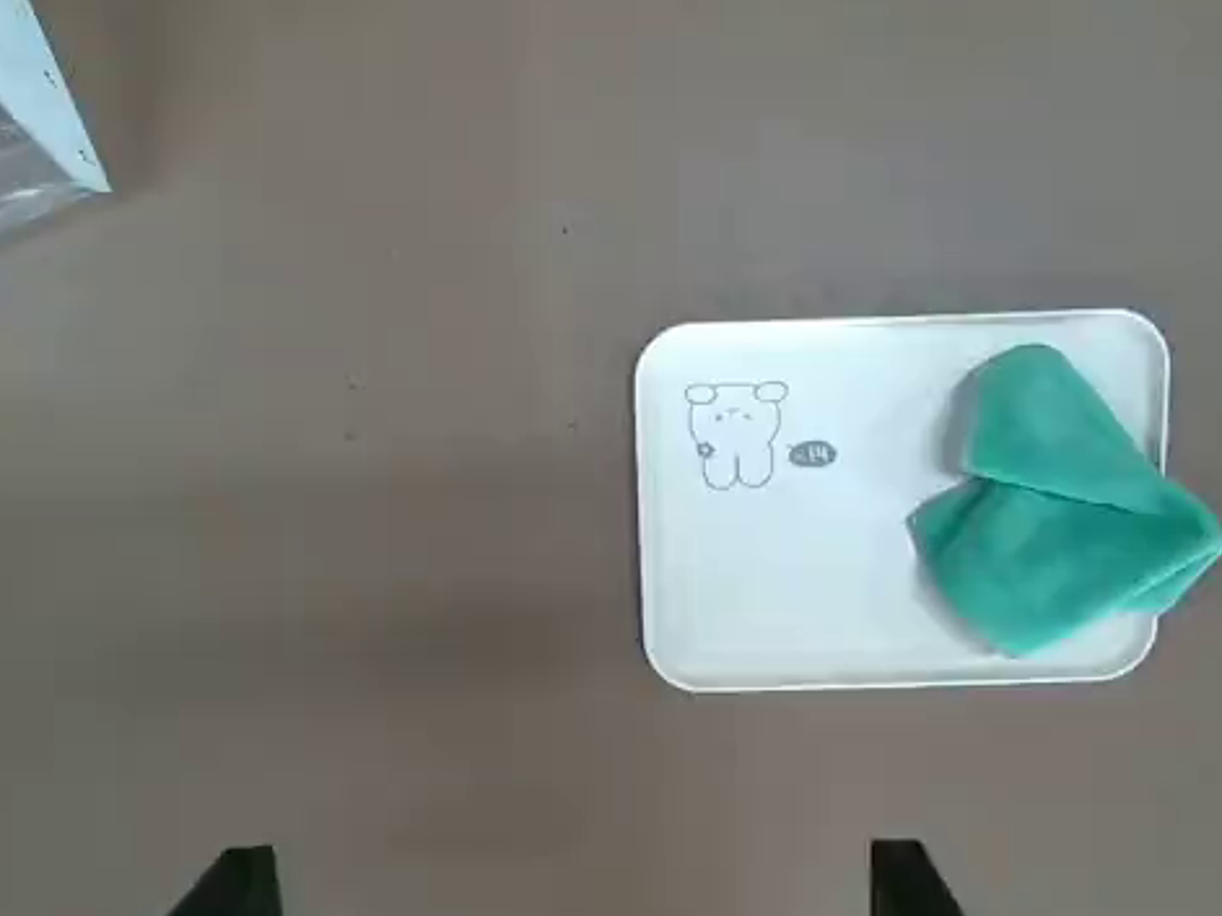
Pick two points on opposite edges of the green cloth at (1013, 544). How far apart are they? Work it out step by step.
True span: about 13.7 cm
Endpoints: (949, 605), (1130, 434)
Span in pixels = sqrt((1130 - 949)^2 + (605 - 434)^2) = 249 px
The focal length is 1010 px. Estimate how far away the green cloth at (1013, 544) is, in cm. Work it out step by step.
Depth = focal length * true span / span in pixels = 1010 * 13.7 / 249 = 55.6 cm
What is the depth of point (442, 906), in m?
0.64
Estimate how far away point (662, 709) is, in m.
0.62
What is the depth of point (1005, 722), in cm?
61.3
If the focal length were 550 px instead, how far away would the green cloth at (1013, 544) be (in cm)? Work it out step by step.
Depth = focal length * true span / span in pixels = 550 * 13.7 / 249 = 30.3 cm
